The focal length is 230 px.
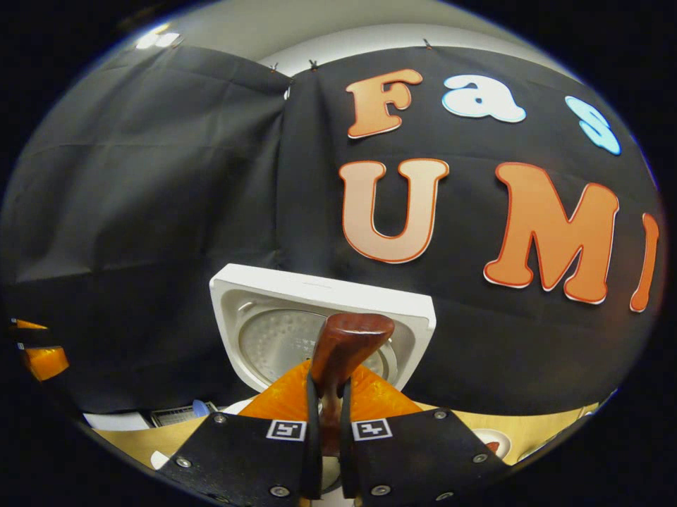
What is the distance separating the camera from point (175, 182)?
1.941 ft

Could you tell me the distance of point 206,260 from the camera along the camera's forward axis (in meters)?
0.814

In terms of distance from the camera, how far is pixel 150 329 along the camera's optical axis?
583 millimetres

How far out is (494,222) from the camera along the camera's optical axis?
1.412 feet

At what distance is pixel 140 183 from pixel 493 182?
100.2 centimetres

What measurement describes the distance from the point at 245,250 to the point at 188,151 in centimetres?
48.8

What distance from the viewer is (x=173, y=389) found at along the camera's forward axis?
1.894ft

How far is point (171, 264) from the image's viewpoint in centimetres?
69.4

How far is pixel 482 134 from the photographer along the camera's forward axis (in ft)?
1.341

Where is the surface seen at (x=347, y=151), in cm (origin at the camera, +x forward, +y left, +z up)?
(64.2, -3.1, 36.0)

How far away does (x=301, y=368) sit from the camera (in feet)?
0.387

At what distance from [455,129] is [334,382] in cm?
63.4

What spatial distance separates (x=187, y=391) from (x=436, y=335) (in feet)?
3.336

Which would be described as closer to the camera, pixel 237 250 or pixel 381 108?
pixel 381 108

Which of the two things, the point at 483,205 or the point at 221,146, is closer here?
the point at 483,205

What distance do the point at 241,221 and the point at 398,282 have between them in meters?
0.595

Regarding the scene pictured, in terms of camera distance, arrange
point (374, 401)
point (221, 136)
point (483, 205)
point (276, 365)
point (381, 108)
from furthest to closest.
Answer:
point (221, 136)
point (381, 108)
point (483, 205)
point (276, 365)
point (374, 401)

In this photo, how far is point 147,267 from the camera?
611 mm

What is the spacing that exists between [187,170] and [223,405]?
125.1cm

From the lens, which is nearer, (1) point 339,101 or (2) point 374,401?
(2) point 374,401

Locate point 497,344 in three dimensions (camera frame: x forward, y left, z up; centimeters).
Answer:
(41.8, -40.1, -25.2)

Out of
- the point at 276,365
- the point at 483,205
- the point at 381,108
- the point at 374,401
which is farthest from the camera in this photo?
the point at 381,108

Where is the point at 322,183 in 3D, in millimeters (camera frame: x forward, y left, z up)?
(707, 49, 260)
